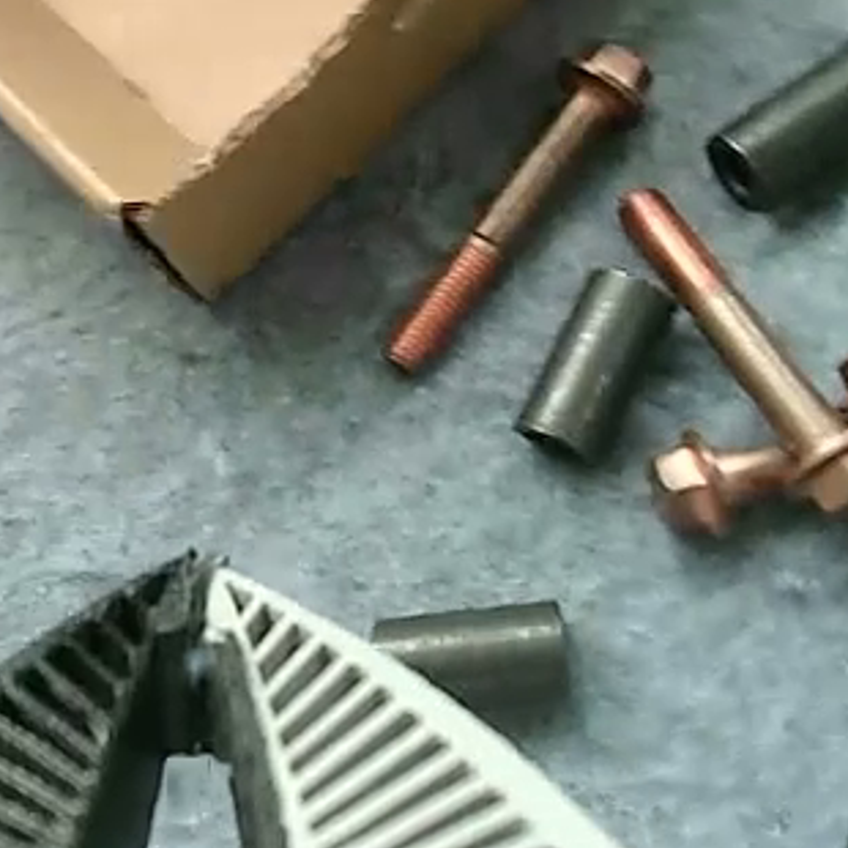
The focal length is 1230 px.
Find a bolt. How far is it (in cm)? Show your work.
Pixel: (603, 80)
Edges: (388, 345), (632, 53)
Span in the image = √((632 − 388)² + (345 − 53)²) = 381 px
Physical span ≈ 7.3 cm
Distance from the camera = focal length × physical span ÷ span in the image = 1230 × 7.3 ÷ 381 = 23.6 cm
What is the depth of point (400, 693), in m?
0.10
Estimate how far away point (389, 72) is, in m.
0.24
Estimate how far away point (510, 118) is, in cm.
25.7
